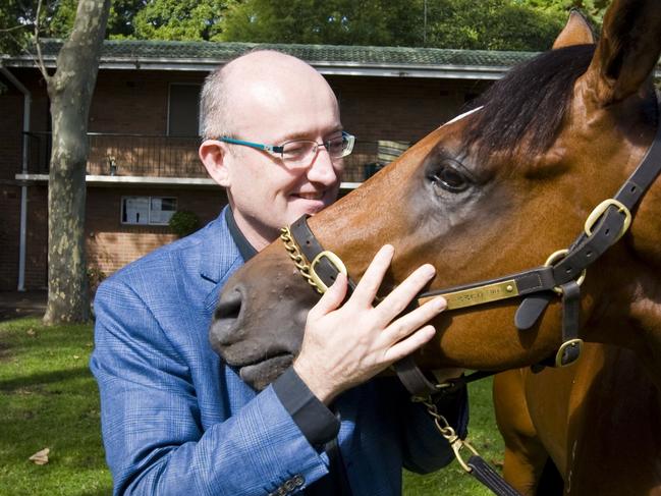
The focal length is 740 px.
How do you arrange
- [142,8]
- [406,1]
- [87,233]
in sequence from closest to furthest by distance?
[87,233] → [406,1] → [142,8]

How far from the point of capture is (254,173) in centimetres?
223

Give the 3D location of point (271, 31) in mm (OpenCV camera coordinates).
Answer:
(-2388, -8770, 30047)

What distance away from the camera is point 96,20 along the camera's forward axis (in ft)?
37.5

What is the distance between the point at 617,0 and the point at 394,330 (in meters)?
0.86

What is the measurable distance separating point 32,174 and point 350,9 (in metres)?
16.3

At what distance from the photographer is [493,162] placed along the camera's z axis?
5.82 ft

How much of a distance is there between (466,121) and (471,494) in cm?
392

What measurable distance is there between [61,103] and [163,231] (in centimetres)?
822

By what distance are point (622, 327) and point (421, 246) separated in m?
0.58

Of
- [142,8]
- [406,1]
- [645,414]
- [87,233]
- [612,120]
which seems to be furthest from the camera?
[142,8]

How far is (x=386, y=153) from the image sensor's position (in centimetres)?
1862

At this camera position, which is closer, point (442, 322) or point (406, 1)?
point (442, 322)

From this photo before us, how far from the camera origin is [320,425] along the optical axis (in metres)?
1.72

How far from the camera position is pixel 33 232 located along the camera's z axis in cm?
1945

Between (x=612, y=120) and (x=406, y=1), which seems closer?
(x=612, y=120)

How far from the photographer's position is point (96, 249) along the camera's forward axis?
1931cm

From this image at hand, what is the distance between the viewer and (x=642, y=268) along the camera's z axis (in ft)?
6.02

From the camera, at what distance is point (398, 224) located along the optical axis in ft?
6.04

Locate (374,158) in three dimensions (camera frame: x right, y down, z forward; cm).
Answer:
(110, -226, 1870)

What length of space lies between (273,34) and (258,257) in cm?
2954

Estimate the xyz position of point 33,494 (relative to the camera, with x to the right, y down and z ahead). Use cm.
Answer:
(-197, 163, 491)
